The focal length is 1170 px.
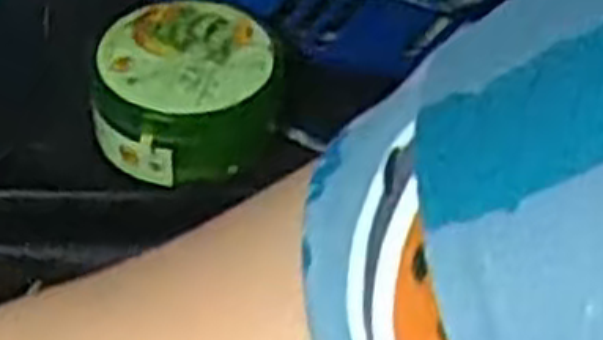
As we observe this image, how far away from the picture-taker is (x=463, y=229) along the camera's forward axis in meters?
0.183

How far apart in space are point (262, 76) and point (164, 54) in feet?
0.193

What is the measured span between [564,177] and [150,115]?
435 millimetres

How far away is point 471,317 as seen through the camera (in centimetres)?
18.1

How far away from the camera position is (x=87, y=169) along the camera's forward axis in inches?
24.73

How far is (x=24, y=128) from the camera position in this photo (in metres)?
0.634

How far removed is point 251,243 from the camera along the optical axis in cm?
21.5

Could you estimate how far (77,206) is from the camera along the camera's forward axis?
618 millimetres

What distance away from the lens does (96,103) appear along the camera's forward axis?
2.029ft

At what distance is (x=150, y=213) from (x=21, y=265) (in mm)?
75

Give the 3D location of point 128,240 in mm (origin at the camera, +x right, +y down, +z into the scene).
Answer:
(-92, 37, 621)

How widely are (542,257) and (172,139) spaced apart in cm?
43.8

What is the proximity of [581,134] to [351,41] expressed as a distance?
0.505 meters

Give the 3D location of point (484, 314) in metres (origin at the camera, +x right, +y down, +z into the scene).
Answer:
(0.027, 0.021, 0.180)

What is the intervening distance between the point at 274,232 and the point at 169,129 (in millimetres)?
393

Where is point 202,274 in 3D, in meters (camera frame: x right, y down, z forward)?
(-0.018, 0.019, 0.216)

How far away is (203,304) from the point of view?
0.687 ft

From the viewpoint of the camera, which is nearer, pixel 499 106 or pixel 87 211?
pixel 499 106

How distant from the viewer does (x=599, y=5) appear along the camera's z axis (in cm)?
19.1
